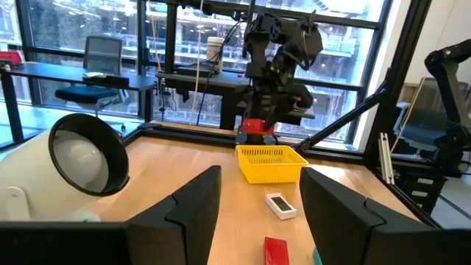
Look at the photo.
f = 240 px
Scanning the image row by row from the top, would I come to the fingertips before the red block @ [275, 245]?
yes
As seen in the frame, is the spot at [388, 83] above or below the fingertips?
above
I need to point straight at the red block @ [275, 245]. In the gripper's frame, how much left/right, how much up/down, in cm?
4.6 centimeters to the right; 22.2 centimeters down
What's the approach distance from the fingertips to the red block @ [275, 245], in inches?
approx. 7.2 inches
